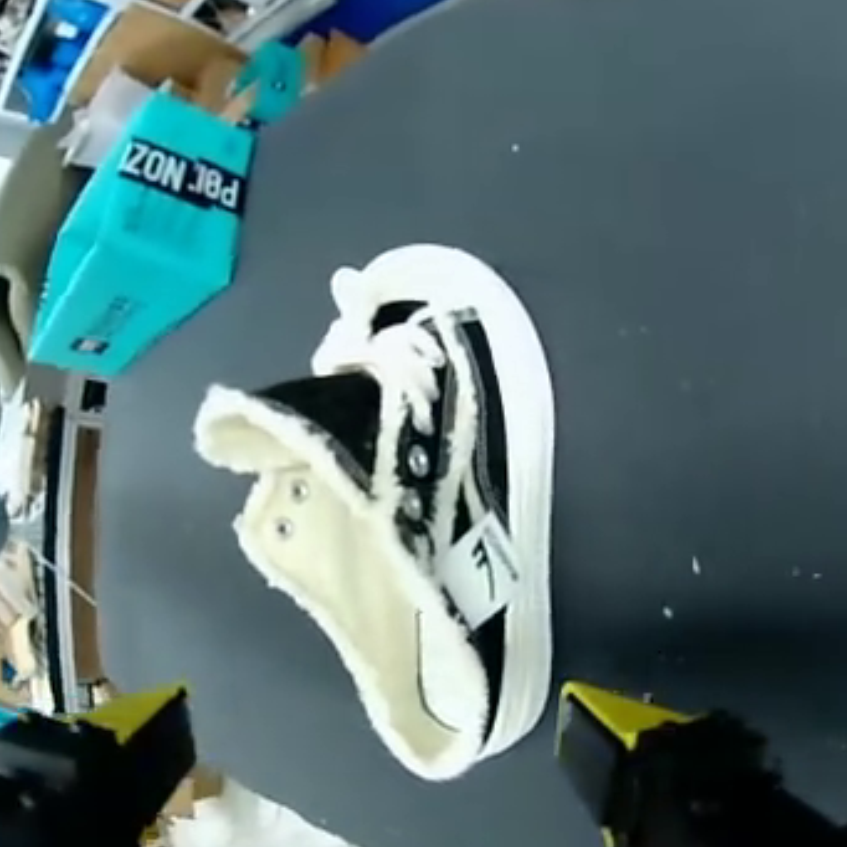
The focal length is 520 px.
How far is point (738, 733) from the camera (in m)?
0.061
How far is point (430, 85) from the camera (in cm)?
31.4
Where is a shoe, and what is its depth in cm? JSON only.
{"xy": [423, 532], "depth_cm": 18.2}
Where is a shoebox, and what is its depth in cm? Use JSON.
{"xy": [150, 232], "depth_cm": 41.1}
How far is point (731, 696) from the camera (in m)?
0.163
